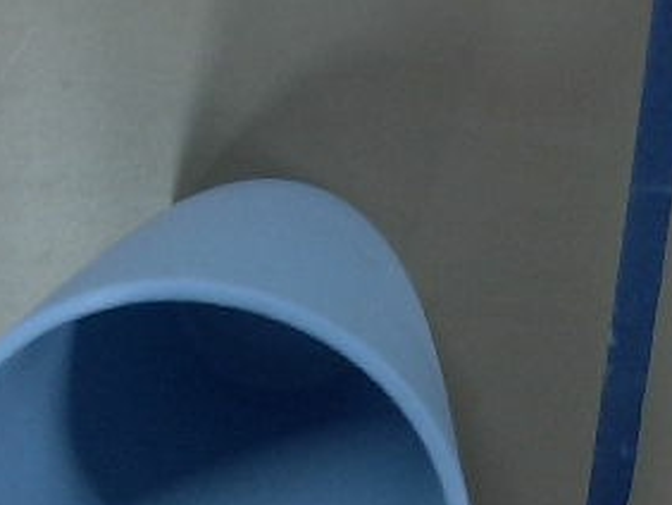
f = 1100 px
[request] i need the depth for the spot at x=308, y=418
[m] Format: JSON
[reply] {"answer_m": 0.253}
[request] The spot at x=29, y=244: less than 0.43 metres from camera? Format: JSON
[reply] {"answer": true}
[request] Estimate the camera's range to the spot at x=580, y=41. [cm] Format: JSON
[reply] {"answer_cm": 23.4}
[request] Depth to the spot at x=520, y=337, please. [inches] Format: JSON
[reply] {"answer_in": 10.1}
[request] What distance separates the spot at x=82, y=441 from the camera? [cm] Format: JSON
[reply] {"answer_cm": 21.5}
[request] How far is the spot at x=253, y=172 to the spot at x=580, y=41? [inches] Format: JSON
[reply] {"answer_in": 3.0}
